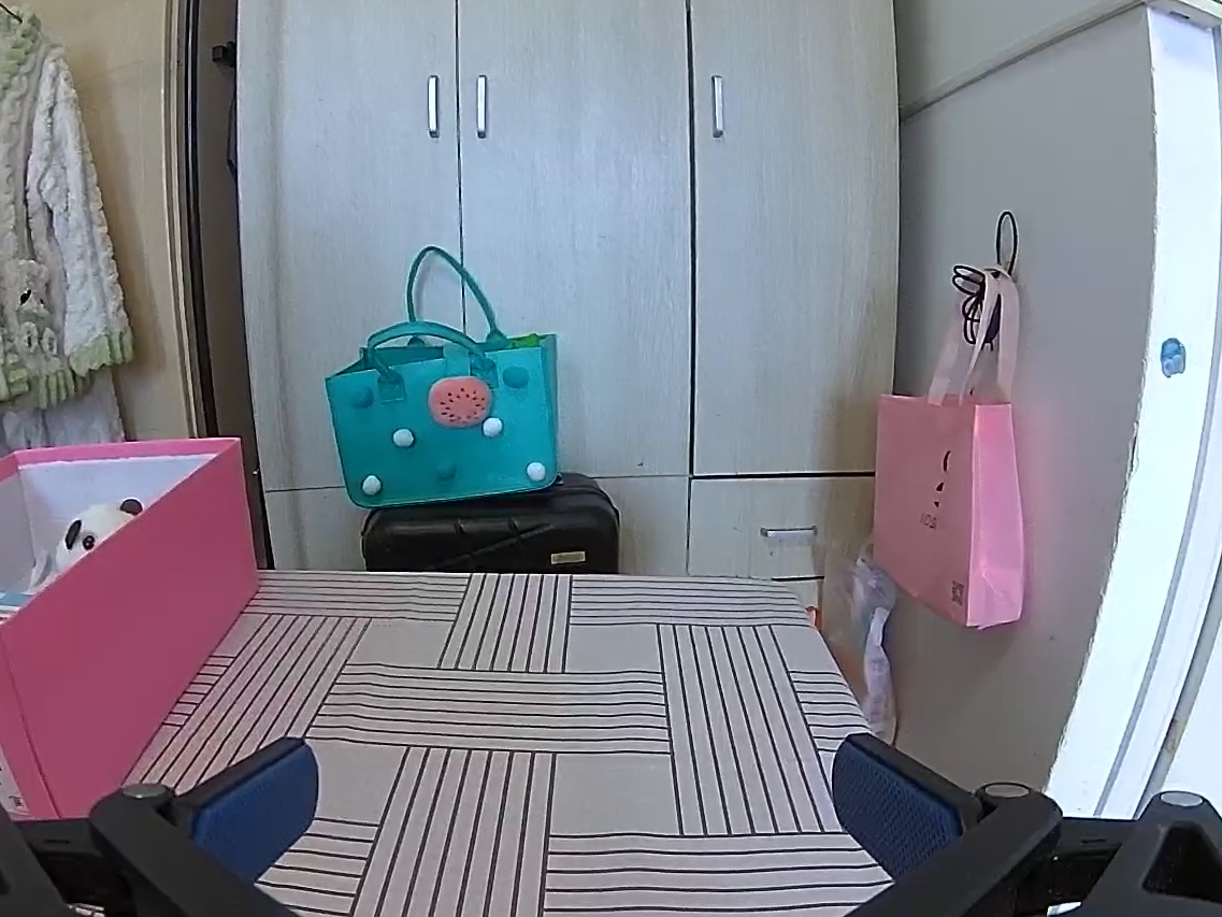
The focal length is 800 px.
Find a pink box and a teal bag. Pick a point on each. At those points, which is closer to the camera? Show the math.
Pink box: at (71, 684), depth ≈ 28.7 cm
Teal bag: at (453, 417), depth ≈ 99.8 cm
Comparison: 28.7 < 99.8
Closer to the camera: pink box
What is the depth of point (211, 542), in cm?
44.0
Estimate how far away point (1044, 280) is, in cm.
74.5
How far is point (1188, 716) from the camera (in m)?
0.663
